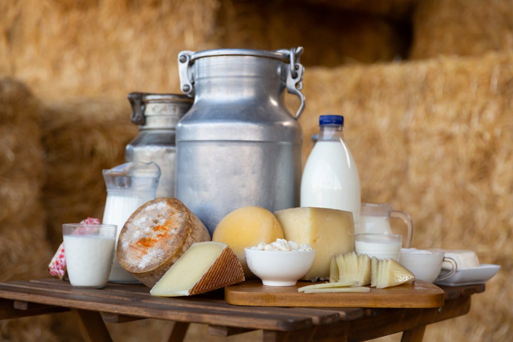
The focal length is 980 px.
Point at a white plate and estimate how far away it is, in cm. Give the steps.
Position in the image: (471, 275)
Edge pixels: (435, 283), (500, 268)
Apparent span = √((500 − 435)² + (283 − 268)²) = 67 px
True span ≈ 11.8 cm
Depth = focal length × true span ÷ apparent span = 980 × 11.8 ÷ 67 = 172.6 cm
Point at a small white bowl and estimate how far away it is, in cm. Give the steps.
Position in the image: (279, 265)
Edge pixels: (248, 265), (311, 266)
Apparent span = √((311 − 248)² + (266 − 265)²) = 63 px
True span ≈ 9.5 cm
Depth = focal length × true span ÷ apparent span = 980 × 9.5 ÷ 63 = 147.8 cm
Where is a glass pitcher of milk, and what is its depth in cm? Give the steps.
Position in the image: (127, 200)
Edge pixels: (112, 280), (135, 161)
Apparent span = √((135 − 112)² + (280 − 161)²) = 121 px
True span ≈ 20.8 cm
Depth = focal length × true span ÷ apparent span = 980 × 20.8 ÷ 121 = 168.5 cm
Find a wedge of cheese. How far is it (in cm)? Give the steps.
Position in the image: (200, 271)
Edge pixels: (150, 291), (237, 258)
Apparent span = √((237 − 150)² + (291 − 258)²) = 93 px
True span ≈ 14.0 cm
Depth = focal length × true span ÷ apparent span = 980 × 14.0 ÷ 93 = 147.5 cm
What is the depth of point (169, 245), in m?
1.539
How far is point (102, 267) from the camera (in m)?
1.571
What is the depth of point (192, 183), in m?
1.695
